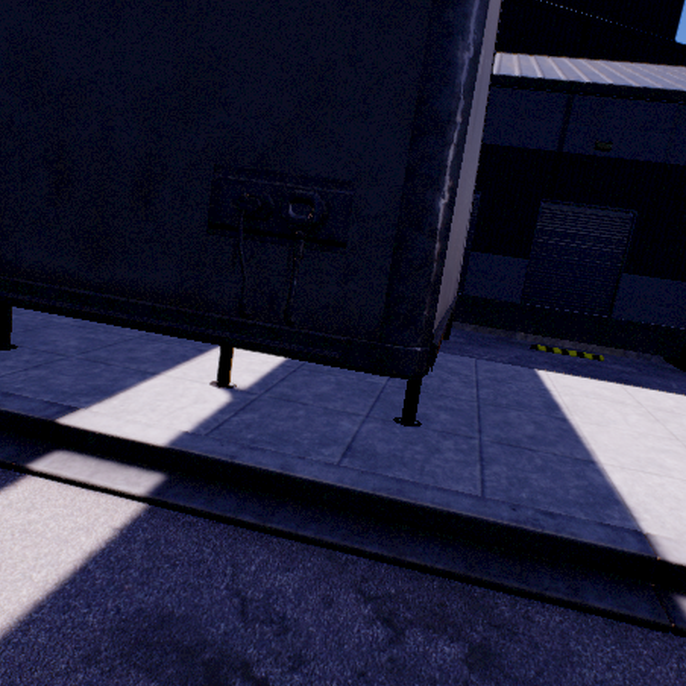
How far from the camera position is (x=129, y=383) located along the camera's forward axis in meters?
5.57

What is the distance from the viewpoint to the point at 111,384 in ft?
17.9

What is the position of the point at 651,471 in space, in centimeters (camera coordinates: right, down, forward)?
(320, 132, 481)

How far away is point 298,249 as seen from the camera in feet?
5.70

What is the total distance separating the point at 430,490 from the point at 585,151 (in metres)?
15.0

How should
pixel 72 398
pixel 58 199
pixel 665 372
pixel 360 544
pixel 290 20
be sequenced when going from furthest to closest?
pixel 665 372, pixel 72 398, pixel 360 544, pixel 58 199, pixel 290 20

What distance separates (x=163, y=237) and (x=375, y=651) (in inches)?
96.4

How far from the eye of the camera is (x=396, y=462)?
4.41 m

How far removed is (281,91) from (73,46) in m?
0.85

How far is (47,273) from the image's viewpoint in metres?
2.05

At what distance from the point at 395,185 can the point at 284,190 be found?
1.32 feet

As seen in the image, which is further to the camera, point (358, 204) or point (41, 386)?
point (41, 386)

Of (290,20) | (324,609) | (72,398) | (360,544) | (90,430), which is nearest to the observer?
(290,20)

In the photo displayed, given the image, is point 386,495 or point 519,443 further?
point 519,443

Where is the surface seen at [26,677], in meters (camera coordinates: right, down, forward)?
(-1.49, 1.59, 2.43)

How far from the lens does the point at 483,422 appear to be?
561cm

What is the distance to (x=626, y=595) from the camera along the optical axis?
3.25 meters

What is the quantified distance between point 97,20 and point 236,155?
74 centimetres

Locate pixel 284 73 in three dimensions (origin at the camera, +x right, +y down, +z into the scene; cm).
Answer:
(-20, -95, 173)

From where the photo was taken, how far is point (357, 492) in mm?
3846

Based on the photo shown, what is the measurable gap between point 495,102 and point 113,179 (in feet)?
53.4

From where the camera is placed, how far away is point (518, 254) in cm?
1604

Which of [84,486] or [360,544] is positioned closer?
[360,544]
